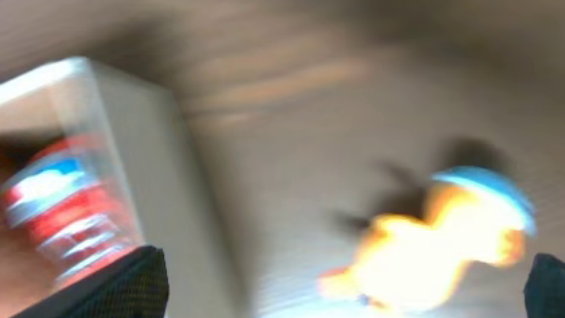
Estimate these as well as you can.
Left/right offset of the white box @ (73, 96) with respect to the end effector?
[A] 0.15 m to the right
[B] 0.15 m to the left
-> [B] 0.15 m to the left
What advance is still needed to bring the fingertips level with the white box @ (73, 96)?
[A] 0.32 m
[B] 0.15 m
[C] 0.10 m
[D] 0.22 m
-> [B] 0.15 m
